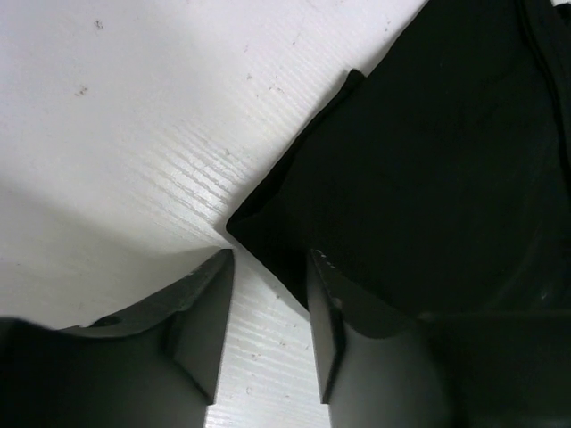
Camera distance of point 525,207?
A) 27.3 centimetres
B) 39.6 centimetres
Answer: A
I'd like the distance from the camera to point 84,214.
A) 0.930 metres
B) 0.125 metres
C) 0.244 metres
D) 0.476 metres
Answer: B
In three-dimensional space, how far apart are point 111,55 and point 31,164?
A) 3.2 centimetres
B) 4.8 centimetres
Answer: B
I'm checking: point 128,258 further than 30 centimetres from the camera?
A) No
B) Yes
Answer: A
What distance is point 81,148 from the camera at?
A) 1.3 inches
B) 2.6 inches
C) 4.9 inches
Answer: C
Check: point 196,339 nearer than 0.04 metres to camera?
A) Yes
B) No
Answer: B
